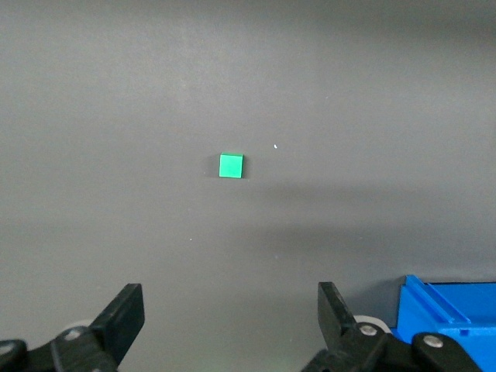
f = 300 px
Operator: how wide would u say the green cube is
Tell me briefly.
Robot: That'd be about 3.8 cm.
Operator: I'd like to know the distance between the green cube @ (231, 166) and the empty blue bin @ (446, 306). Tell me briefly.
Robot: Looks like 41.1 cm.
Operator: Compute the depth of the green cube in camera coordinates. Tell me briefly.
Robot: Somewhere near 49.0 cm.
